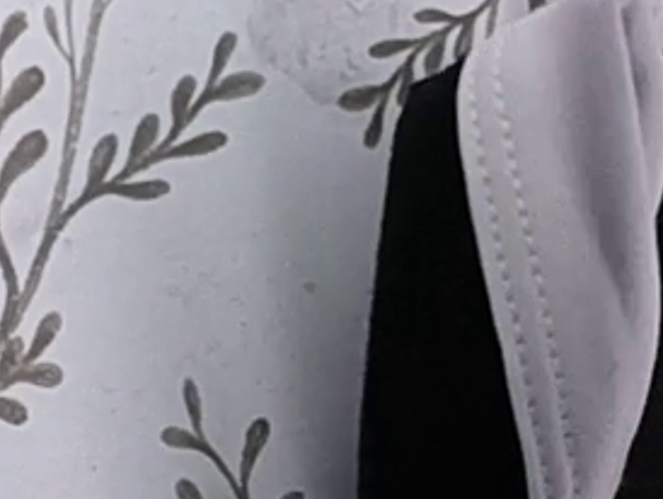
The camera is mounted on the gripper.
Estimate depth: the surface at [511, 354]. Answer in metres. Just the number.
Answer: 0.081
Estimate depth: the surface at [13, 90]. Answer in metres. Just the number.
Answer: 0.092
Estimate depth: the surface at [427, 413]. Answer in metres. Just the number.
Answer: 0.095
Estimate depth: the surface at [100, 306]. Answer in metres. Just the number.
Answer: 0.095
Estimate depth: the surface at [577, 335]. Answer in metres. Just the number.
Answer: 0.079
